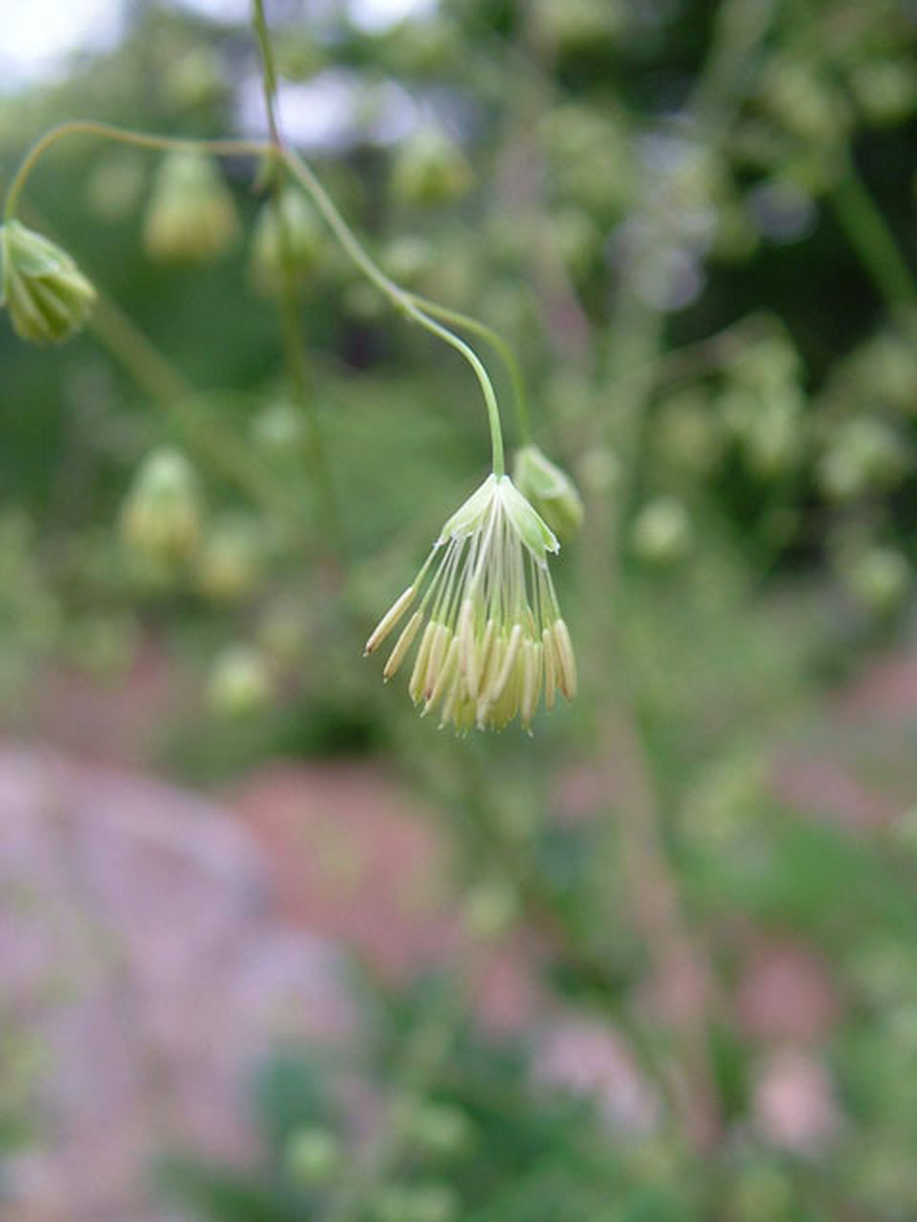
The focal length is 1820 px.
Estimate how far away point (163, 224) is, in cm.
11.0
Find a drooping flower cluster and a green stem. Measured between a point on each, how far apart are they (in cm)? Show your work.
Drooping flower cluster: at (484, 617), depth ≈ 7.6 cm
Green stem: at (398, 294), depth ≈ 7.9 cm
Gap in the image plane ≈ 1.5 cm
Depth gap = 7.9 - 7.6 = 0.3 cm
Distance = √(gap in the image plane² + depth gap²) = √(1.5² + 0.3²) = 1.5 cm
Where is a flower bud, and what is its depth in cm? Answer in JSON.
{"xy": [163, 508], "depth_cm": 10.7}
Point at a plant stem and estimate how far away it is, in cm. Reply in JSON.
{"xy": [497, 350], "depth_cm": 8.6}
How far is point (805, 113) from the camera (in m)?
0.15
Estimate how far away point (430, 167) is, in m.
0.12
